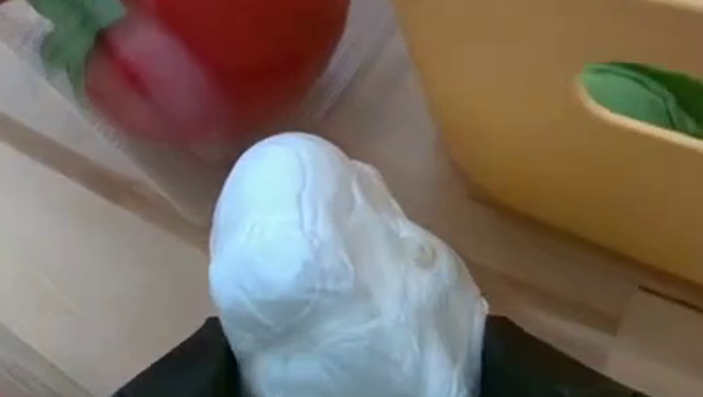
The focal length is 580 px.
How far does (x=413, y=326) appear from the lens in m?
0.090

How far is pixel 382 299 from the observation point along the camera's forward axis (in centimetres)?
8.8

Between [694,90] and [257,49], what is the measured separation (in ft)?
0.301

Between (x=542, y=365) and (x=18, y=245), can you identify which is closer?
(x=542, y=365)

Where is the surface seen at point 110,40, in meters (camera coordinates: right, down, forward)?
(-0.046, -0.030, 0.110)

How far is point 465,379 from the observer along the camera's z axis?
9.5 cm

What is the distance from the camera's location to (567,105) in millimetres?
83

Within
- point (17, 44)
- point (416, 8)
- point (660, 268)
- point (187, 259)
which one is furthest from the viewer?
point (17, 44)

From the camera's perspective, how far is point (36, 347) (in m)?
0.140

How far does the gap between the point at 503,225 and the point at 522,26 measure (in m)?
0.070

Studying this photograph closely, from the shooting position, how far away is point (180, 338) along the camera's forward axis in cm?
13.5

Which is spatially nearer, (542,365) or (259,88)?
(542,365)

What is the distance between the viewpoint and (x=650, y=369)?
0.379 ft

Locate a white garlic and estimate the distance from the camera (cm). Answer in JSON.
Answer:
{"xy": [339, 304], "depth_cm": 8.5}

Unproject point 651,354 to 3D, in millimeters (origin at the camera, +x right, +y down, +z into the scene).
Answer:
(59, 31, 117)

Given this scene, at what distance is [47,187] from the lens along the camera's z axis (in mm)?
164

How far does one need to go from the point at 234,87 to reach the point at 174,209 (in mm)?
47

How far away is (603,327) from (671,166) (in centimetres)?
4.8
